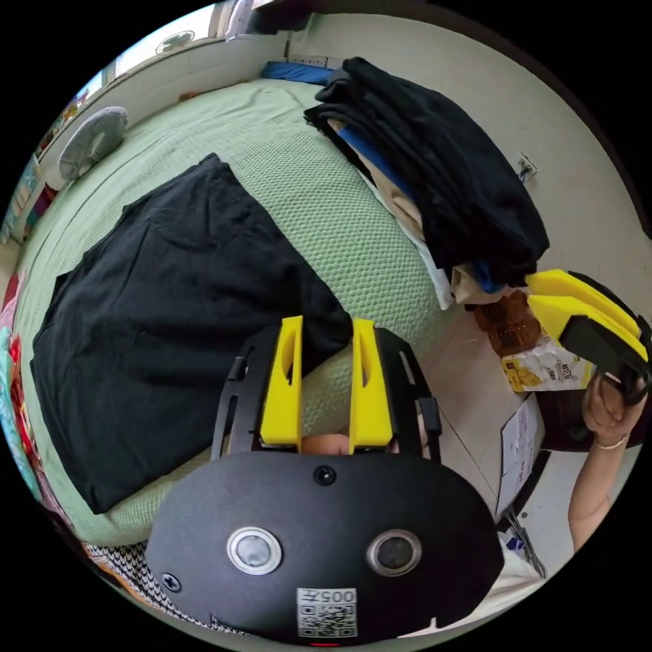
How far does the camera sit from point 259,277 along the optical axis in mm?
168

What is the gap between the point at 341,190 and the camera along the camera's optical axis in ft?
0.651

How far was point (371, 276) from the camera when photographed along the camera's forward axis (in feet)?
0.626

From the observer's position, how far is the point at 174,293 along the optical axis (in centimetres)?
14.8

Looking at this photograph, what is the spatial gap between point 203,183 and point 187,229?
0.089 metres

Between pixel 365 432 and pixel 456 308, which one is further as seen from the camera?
pixel 456 308

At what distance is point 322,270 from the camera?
18.0cm

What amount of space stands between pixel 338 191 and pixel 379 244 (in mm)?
86

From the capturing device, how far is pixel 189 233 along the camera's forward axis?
0.162 metres

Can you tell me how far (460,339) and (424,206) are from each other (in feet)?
3.251

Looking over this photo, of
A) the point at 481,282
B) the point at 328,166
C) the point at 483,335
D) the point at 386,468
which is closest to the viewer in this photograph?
the point at 386,468

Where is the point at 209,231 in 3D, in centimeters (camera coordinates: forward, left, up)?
(16.7, 13.1, 10.9)

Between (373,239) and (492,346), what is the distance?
45.00 inches

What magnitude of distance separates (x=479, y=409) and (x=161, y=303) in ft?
4.306

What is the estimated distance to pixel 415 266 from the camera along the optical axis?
0.687ft

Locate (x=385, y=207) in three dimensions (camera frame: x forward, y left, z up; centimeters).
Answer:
(21.1, -7.0, 16.0)

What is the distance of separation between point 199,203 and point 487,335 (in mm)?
1295

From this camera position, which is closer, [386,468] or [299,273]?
[386,468]

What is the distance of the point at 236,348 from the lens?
162 millimetres

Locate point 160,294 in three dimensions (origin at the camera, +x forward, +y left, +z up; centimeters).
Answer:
(14.4, 16.9, 3.7)

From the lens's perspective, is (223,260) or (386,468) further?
(223,260)

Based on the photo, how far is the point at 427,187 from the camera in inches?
5.09

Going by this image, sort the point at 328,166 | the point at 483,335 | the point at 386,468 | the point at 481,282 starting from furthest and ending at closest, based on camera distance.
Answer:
the point at 483,335
the point at 328,166
the point at 481,282
the point at 386,468
